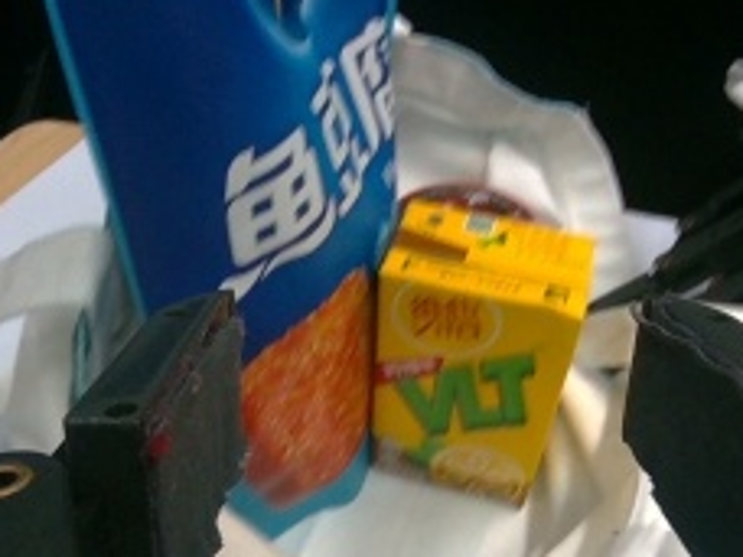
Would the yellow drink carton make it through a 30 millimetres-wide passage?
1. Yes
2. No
2.
